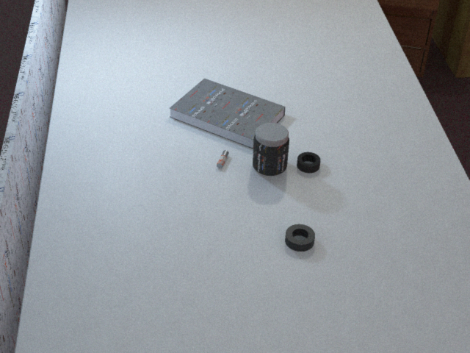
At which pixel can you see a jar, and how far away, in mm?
(271, 149), 1608 mm

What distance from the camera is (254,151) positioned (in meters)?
1.643

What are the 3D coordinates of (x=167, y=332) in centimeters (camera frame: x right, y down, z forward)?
(-11.8, 27.1, 132.5)

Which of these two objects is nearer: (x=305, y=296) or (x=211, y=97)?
(x=305, y=296)

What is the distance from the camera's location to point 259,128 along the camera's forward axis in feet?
5.356

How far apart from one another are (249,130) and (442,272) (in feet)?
1.787

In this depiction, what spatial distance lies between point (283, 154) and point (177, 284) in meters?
0.390

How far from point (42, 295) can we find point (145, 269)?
0.631 ft

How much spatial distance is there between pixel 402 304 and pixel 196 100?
2.373 feet

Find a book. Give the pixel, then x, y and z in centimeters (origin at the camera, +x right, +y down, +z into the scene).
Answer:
(225, 112), at (-2.2, -15.1, 179.5)

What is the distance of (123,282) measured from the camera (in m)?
1.412

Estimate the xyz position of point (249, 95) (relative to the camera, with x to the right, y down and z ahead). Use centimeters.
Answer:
(3.5, -19.7, 185.2)

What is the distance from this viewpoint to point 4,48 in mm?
3213

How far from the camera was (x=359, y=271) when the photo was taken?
145.1 centimetres

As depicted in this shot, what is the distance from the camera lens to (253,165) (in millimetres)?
1667

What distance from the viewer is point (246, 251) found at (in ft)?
4.865

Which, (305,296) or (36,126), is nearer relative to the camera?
(305,296)

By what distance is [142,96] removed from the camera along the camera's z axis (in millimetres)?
1881

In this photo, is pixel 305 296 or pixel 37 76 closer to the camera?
pixel 305 296
